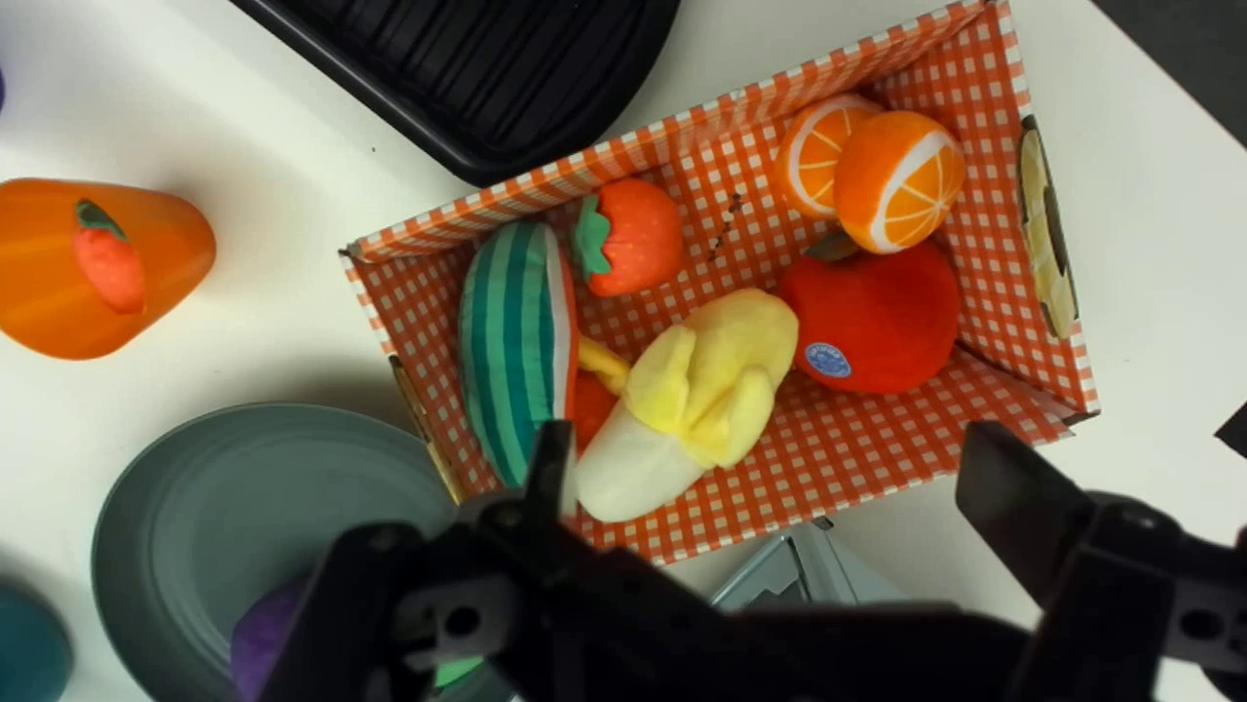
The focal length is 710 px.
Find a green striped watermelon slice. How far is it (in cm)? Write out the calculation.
Location: (512, 342)
Endpoints: (459, 354), (573, 354)
Span in the image = 573 - 459 = 114 px
Real span ~ 4.9 cm
Depth = focal length * real span / span in the image = 710 * 4.9 / 114 = 30.5 cm
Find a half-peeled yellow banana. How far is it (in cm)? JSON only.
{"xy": [736, 375], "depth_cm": 29.9}
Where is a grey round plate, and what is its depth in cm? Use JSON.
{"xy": [213, 487], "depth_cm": 41.8}
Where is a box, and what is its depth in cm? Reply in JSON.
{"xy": [985, 107], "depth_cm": 27.7}
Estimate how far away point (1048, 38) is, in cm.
34.4
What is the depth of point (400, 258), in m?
0.31
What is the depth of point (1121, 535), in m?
0.11
